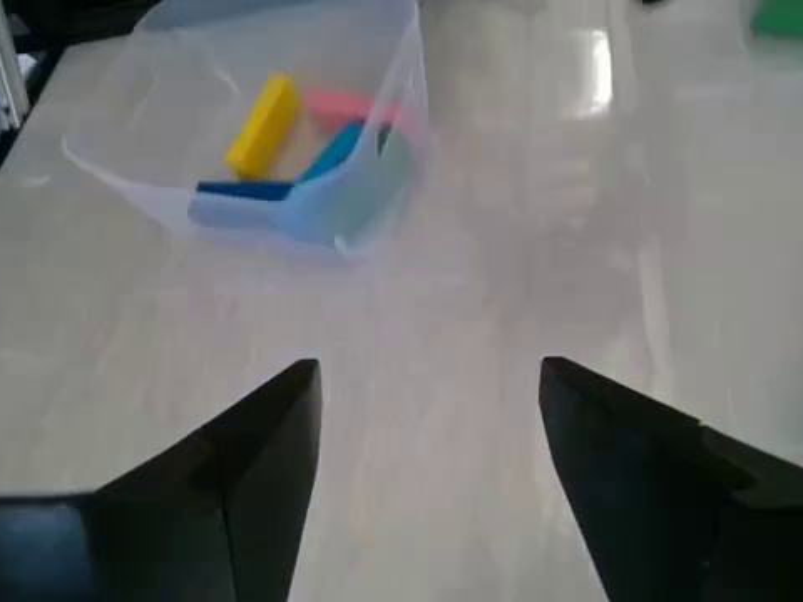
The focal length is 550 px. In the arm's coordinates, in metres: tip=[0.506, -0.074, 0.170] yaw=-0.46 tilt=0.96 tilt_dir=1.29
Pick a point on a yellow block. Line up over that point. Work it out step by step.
Yellow block: at (258, 144)
Where the gripper would land: (490, 538)
Error right in the picture ~ -0.121 m
Error up in the picture ~ 0.242 m
Picture right, in the arm's axes = (cos(yaw), sin(yaw)) = (cos(-0.46), sin(-0.46)) = (0.896, -0.444)
Picture up, in the arm's axes = (-sin(yaw), cos(yaw)) = (0.444, 0.896)
Move = error right * picture right + error up * picture up = -0.121 * (0.896, -0.444) + 0.242 * (0.444, 0.896) = (-0.001, 0.271) m
Goal = tip + move = (0.506, -0.074) + (-0.001, 0.271) = (0.505, 0.197) m
Distance to move = sqrt((-0.001)**2 + 0.271**2) = 0.271 m
Lined up before moving (within 0.02 m)? 0.271 >= 0.02, so no
